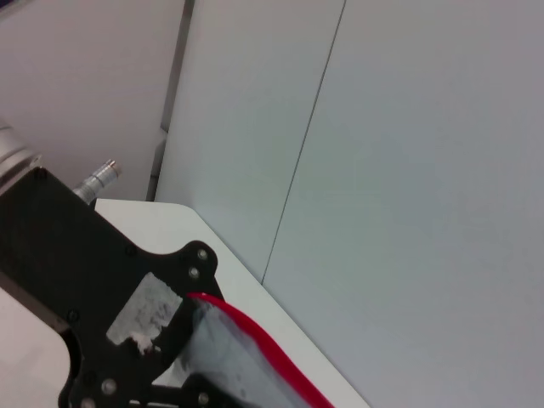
Say the depth of the point at <204, 45>.
Answer:
819 millimeters
The point at <252, 247> — depth?
Answer:
677 millimeters
Determine whether the point at <240, 159> is located at a distance greater than 1000 millimeters from the camera.
Answer:
No
